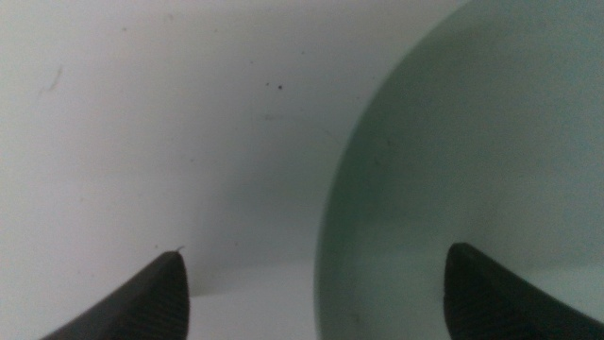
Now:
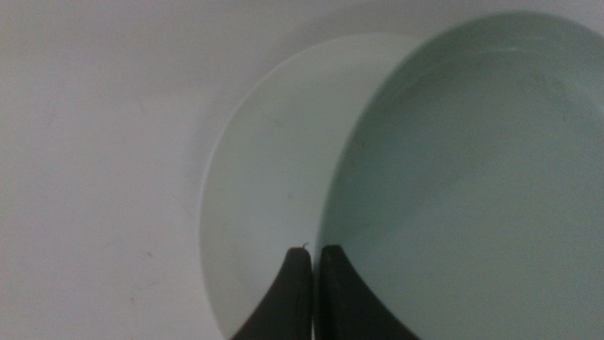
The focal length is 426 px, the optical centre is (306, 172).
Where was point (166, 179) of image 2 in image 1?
out of view
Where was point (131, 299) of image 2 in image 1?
out of view
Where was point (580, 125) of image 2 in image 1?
out of view
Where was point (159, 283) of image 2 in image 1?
out of view
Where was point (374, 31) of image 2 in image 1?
out of view
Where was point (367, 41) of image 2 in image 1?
out of view
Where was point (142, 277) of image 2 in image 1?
out of view
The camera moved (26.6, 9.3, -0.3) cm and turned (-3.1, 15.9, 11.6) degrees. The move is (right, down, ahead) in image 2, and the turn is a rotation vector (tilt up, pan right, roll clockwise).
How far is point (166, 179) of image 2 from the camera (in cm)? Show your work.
Match in image 1: out of view, so can't triangulate
Depth ≈ 18.8 cm
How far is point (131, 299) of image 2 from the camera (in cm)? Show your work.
Match in image 1: out of view, so can't triangulate
Depth ≈ 18.1 cm
